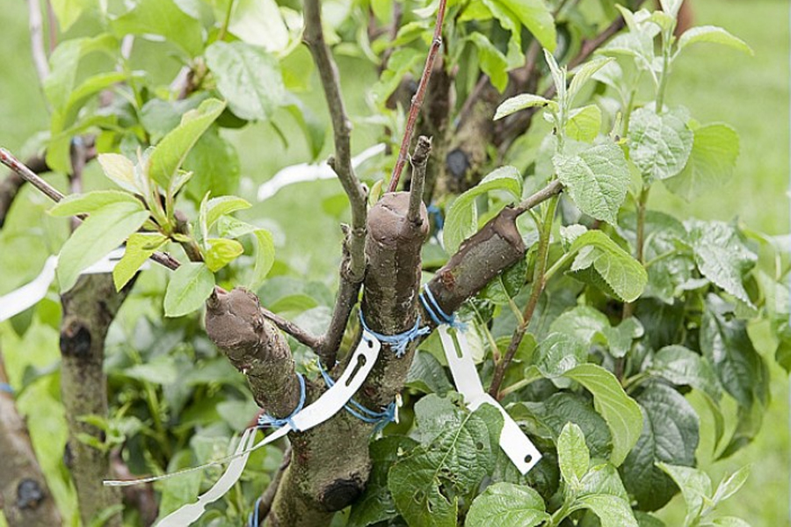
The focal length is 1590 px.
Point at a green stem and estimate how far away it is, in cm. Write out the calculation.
Position in the image: (531, 301)
Edge pixels: (496, 398), (555, 196)
Apparent span = √((555 - 496)² + (398 - 196)²) = 210 px
Physical span ≈ 16.3 cm
Depth = focal length · physical span / apparent span = 1590 · 16.3 / 210 = 123.4 cm
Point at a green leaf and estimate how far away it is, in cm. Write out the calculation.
Position in the image: (660, 445)
Edge pixels: (643, 509), (674, 389)
Apparent span = √((674 - 643)² + (509 - 389)²) = 124 px
Physical span ≈ 10.8 cm
Depth = focal length · physical span / apparent span = 1590 · 10.8 / 124 = 138.5 cm
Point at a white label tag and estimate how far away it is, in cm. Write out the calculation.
Position in the image: (480, 396)
Edge pixels: (438, 329), (531, 466)
Apparent span = √((531 - 438)² + (466 - 329)²) = 166 px
Physical span ≈ 13.1 cm
Depth = focal length · physical span / apparent span = 1590 · 13.1 / 166 = 125.5 cm
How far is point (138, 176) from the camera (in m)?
1.061
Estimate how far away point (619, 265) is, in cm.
120.0
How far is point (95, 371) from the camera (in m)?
1.569
